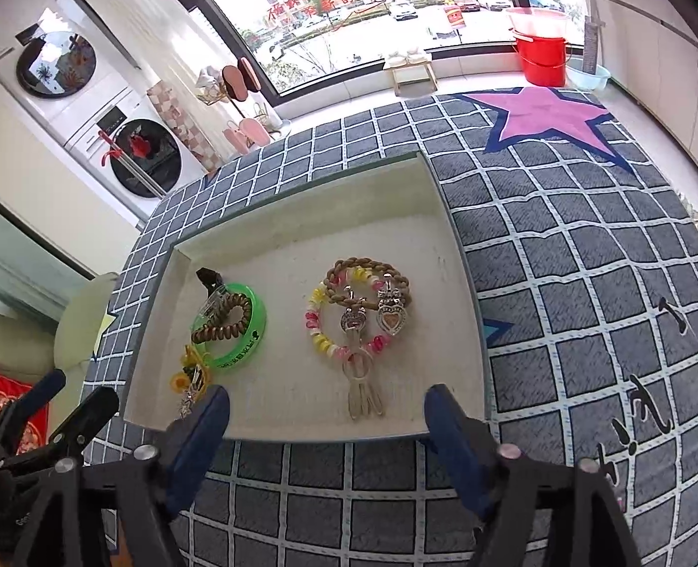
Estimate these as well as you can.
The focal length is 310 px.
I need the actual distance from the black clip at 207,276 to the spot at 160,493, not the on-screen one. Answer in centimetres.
22.3 centimetres
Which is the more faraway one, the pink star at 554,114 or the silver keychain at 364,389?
The pink star
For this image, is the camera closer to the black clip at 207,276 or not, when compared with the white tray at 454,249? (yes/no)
No
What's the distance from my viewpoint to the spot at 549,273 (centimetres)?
17.4 centimetres
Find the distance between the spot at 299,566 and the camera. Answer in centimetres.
12.6 centimetres
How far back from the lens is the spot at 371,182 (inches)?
9.9 inches
